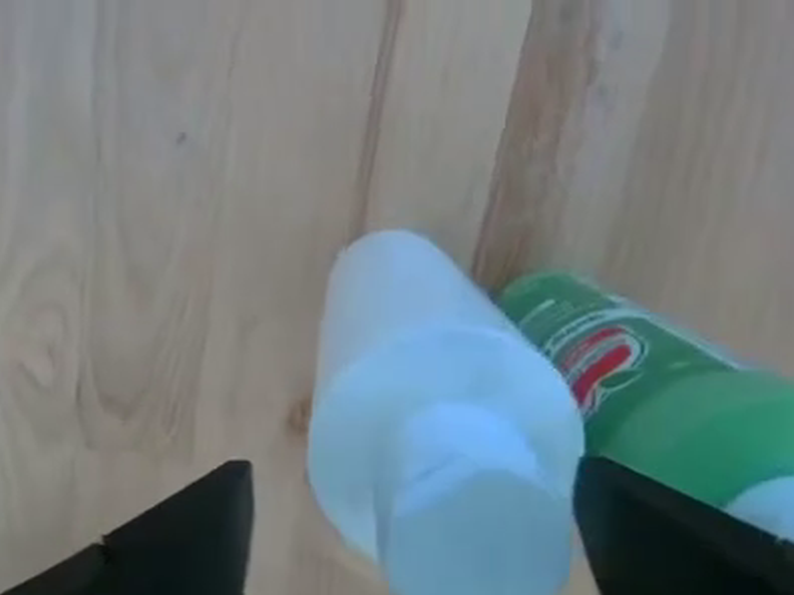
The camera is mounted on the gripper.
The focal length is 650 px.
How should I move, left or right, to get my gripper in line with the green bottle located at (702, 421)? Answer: To reach the green bottle located at (702, 421), the hand has to go right.
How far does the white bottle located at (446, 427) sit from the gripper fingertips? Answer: The distance from the fingertips to the white bottle located at (446, 427) is 1.1 centimeters.
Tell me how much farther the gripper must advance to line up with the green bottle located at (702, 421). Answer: The approach depth from the fingertips to the green bottle located at (702, 421) is about 0.9 centimeters.
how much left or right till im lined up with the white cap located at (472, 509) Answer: The left/right gap between the gripper fingers and the white cap located at (472, 509) measures 0.8 centimeters right.
